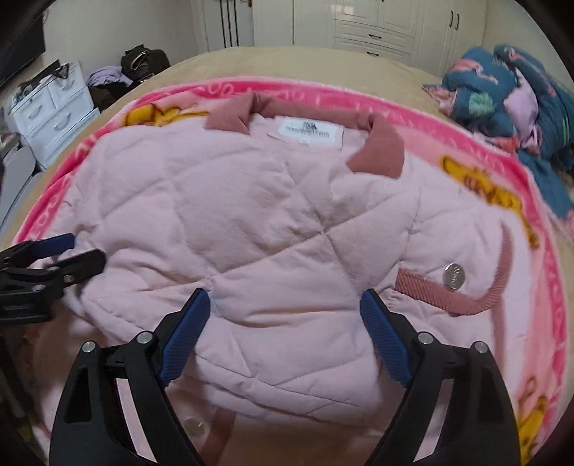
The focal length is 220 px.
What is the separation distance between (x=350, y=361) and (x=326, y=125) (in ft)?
0.874

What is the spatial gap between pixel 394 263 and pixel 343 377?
0.206 feet

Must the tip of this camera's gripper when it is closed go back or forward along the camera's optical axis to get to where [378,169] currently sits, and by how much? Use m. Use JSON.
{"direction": "forward", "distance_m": 0.066}

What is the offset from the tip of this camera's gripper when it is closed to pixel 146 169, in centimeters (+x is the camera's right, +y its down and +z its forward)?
(-10.6, -8.7, 0.8)

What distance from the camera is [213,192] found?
120mm

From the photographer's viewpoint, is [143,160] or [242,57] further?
[242,57]

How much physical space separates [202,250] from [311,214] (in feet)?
0.196

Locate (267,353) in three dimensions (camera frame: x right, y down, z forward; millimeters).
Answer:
(-7, 50, 85)

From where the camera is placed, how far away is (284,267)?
0.102 metres

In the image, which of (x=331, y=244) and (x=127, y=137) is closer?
(x=331, y=244)

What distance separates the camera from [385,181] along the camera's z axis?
0.125 meters

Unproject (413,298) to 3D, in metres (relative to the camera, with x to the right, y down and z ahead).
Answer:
(0.066, 0.032, 0.096)

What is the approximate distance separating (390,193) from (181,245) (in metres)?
0.123

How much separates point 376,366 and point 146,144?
23.3cm

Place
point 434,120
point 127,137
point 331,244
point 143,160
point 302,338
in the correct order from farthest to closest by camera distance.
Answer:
1. point 434,120
2. point 127,137
3. point 143,160
4. point 331,244
5. point 302,338

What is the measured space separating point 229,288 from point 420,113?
0.520 m

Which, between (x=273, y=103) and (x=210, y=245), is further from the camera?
(x=273, y=103)

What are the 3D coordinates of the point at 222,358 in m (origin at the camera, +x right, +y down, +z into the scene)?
(-0.027, 0.055, 0.084)

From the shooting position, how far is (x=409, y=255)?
105mm

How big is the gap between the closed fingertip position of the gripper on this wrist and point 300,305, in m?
0.036

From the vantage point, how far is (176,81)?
555 millimetres

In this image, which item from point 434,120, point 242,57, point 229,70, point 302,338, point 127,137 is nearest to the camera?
point 302,338

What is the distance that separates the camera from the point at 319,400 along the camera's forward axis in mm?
76

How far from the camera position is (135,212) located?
11.9 centimetres

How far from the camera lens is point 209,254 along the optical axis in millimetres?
108

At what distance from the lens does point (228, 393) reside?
0.289 ft

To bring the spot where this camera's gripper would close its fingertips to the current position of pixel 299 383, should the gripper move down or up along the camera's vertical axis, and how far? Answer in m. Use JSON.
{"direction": "down", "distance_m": 0.027}
